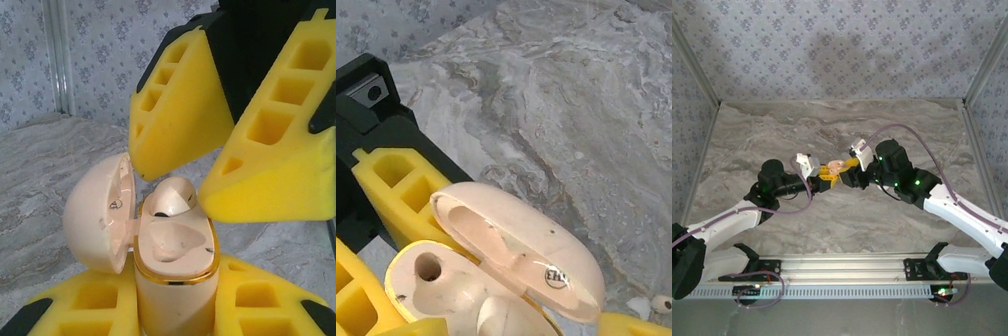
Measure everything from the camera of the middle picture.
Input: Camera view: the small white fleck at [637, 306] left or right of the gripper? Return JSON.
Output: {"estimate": "right"}
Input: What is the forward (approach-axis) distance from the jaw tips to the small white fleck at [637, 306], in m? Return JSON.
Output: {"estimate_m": 0.185}
